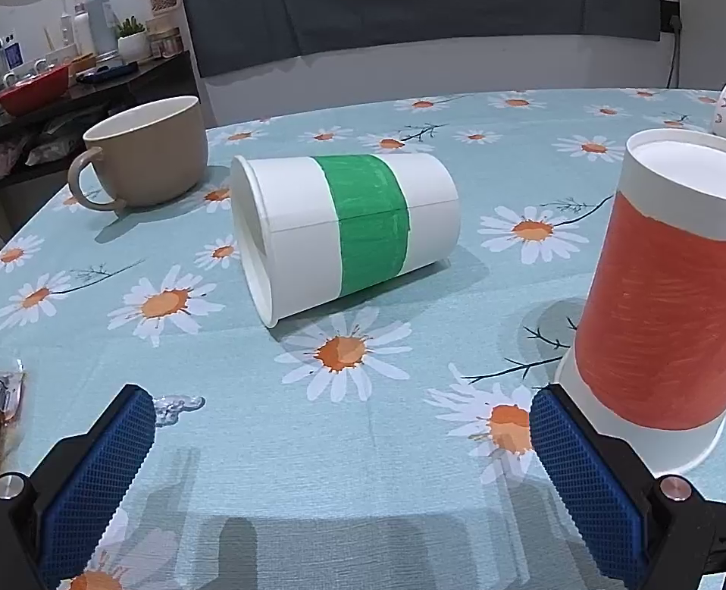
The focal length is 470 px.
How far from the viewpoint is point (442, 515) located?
12.8 cm

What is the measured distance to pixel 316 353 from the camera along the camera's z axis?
0.629 feet

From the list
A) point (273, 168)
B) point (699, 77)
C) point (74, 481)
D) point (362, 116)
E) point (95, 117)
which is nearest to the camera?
point (74, 481)

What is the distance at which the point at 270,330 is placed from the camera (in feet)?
0.68

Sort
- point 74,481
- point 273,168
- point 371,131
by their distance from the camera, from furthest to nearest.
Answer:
point 371,131 → point 273,168 → point 74,481

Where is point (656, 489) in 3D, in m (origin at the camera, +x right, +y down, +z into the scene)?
(0.054, 0.037, 0.068)

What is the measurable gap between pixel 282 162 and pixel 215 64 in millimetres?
931

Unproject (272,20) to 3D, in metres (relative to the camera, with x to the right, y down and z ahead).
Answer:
(-0.193, -0.595, 0.876)

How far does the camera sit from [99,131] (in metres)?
0.33

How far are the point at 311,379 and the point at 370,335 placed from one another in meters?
0.03

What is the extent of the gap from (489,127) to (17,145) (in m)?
0.90

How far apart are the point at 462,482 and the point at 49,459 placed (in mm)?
115

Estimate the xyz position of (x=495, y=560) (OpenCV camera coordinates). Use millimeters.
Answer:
(38, 76, 113)

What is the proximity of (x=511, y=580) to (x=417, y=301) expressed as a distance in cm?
13.0

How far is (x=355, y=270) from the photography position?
189mm

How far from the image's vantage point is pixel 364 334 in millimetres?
198

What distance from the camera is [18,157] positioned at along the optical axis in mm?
748

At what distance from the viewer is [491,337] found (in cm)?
18.7

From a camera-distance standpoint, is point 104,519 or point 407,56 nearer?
point 104,519

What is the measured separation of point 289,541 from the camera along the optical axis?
0.13m

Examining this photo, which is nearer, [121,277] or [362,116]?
[121,277]

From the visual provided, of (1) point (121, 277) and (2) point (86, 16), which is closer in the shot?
(1) point (121, 277)

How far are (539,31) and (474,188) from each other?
2.886 ft
